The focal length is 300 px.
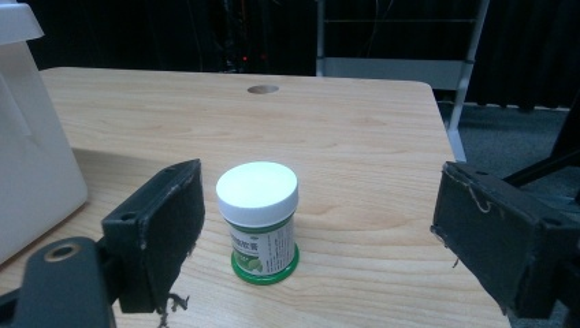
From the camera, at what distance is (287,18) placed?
1.93 m

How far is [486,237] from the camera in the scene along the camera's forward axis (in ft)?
0.24

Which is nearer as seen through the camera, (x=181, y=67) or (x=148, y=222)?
(x=148, y=222)

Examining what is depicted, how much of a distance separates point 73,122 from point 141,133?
0.12 m

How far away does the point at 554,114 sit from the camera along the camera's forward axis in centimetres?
203.7

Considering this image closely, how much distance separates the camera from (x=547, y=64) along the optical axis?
1873 mm

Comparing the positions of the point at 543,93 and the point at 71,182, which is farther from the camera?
the point at 543,93

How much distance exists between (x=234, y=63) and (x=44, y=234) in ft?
6.58

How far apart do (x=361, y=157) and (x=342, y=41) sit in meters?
1.78

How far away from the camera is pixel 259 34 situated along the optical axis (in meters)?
2.00

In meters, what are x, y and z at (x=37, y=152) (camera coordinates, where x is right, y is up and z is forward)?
(-0.151, 0.007, 0.177)

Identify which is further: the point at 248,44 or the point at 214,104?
the point at 248,44

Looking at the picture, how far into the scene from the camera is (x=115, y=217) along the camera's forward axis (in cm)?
6.4

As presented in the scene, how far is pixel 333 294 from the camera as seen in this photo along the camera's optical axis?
0.15m

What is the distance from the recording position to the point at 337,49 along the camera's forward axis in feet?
6.20

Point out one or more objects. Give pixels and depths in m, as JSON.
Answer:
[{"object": "jar", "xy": [259, 219], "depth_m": 0.135}]

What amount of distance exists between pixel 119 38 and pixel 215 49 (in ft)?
2.11

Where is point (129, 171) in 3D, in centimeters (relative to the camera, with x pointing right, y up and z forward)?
(-14.5, -0.7, 26.9)
